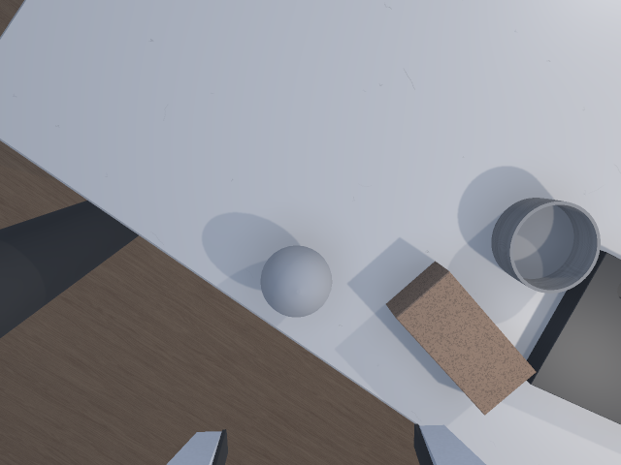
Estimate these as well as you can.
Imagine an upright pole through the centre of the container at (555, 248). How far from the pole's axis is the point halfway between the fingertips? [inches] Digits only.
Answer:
8
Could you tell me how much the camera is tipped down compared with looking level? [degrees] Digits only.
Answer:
79
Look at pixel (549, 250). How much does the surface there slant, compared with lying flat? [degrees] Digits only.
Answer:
0
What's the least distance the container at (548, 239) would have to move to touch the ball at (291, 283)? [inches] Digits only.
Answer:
6
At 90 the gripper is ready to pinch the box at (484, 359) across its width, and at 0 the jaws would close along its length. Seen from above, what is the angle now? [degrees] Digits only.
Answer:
50
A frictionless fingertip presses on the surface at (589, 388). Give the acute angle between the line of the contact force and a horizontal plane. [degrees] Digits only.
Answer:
90
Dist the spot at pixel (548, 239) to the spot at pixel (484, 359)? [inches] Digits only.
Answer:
5
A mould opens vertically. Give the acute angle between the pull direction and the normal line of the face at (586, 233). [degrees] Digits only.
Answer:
89
